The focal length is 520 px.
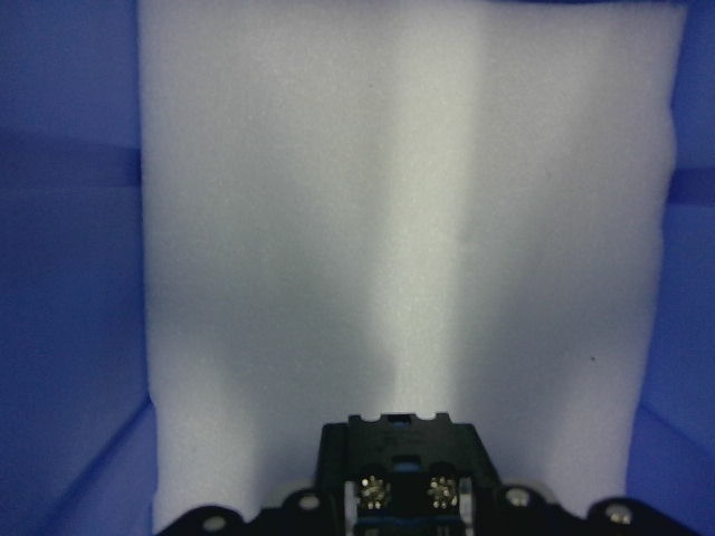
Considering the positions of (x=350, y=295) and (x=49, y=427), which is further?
(x=350, y=295)

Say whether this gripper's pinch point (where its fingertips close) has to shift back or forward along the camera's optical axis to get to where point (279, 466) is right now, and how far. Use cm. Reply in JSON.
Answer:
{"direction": "forward", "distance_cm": 2.3}

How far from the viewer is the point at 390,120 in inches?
6.53

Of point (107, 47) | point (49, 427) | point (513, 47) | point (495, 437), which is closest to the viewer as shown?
point (49, 427)

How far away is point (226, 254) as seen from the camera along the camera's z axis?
17.0 centimetres

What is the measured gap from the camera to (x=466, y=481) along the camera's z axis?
0.13 meters

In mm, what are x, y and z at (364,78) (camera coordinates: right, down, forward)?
(2, -60, 163)

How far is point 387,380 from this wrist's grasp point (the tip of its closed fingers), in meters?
0.03

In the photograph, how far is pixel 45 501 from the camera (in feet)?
0.37

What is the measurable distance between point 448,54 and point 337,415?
0.412 ft

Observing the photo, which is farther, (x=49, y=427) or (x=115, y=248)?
(x=115, y=248)

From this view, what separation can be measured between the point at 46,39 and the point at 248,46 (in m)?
0.06

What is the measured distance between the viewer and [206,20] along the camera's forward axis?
15.7 cm

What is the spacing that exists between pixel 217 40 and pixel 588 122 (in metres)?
0.12

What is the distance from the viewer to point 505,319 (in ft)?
0.59

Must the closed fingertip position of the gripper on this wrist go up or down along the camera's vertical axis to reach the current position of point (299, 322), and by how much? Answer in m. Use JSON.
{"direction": "up", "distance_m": 0.039}

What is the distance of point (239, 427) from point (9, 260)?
0.332 feet

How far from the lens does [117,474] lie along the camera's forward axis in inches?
5.80

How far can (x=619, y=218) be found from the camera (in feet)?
0.57

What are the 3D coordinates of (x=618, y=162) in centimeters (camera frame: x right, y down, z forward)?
(8.5, -3.5, 17.1)

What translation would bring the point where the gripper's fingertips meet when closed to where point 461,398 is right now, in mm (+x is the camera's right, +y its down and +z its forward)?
(24, -12, 23)

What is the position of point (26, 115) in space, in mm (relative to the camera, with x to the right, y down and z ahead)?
(-69, -31, 106)

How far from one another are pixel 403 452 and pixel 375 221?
74mm

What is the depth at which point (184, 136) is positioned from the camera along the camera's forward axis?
16.2cm

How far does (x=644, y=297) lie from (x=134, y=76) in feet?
0.59

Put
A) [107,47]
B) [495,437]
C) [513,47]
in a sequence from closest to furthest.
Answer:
[107,47] < [513,47] < [495,437]

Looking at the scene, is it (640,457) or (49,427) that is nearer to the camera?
(49,427)
